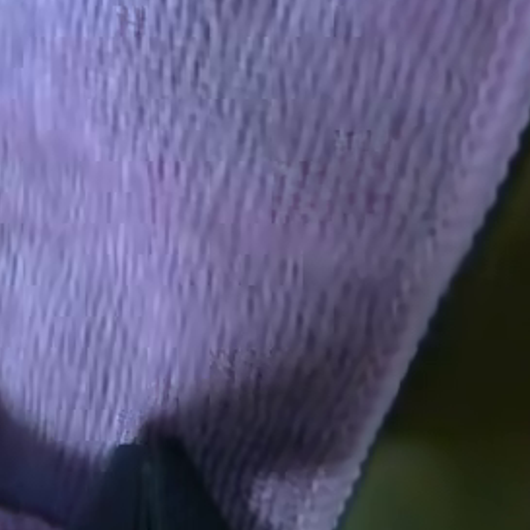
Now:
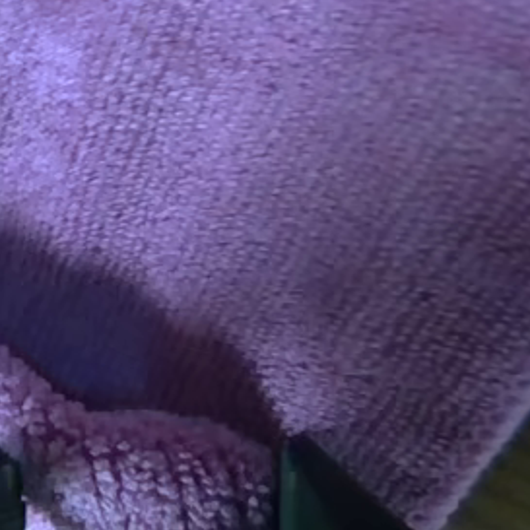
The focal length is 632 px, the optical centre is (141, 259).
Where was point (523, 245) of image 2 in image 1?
[285, 365]
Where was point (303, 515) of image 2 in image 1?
on the gripper
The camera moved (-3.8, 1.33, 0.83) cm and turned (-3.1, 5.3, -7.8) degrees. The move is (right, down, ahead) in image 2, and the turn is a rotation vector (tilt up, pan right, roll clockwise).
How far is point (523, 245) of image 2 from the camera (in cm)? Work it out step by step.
In image 1: (285, 365)
Lens distortion: small
Corrected for the turn = (285, 365) rotated by (3.1, -5.3, 7.8) degrees = (211, 343)
Parallax in x = 211 − 523 = -312 px
Pixels from centre = 211 − 141 = 70 px
Depth = (focal length × move right − pixels from centre × move ahead) ÷ parallax = (632 × (-3.8) − 70 × 0.83) ÷ (-312) = (-2401.6 − 58.1) ÷ (-312) = -2459.7 ÷ (-312) = 7.9 cm
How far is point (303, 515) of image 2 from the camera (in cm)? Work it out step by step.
In image 1: it moves with the camera, so can't triangulate
Depth ≈ 8.0 cm
